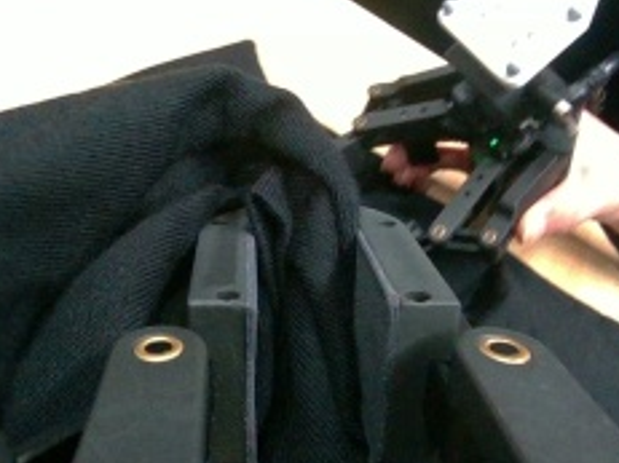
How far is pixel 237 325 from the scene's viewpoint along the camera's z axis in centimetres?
7.5

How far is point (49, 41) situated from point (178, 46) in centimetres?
8.5

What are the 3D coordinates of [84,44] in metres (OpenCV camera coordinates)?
(-0.141, -0.118, 0.346)

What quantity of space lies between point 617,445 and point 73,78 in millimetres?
328

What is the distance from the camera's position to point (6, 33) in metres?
0.32

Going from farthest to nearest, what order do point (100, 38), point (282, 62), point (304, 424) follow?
point (282, 62), point (100, 38), point (304, 424)

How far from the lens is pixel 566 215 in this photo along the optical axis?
0.31 m

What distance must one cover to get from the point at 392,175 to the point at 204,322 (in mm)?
274

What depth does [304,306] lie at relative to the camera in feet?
0.30

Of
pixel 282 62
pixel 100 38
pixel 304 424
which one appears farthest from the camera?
pixel 282 62

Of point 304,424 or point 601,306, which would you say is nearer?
point 304,424

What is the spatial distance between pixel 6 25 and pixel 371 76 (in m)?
0.26

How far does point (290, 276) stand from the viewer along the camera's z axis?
94mm

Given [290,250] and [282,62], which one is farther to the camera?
[282,62]

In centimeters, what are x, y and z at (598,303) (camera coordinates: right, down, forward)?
(17.5, 4.4, 38.0)

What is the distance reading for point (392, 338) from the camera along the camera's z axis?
0.255 ft

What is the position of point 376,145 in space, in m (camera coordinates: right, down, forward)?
(0.035, -0.047, 0.322)

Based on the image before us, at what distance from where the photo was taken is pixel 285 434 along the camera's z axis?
0.09 meters

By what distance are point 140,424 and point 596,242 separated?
424 mm

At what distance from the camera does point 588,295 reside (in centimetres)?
38.1

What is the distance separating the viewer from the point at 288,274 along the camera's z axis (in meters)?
0.09

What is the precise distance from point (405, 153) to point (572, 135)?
8.6 centimetres

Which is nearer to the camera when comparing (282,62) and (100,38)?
(100,38)
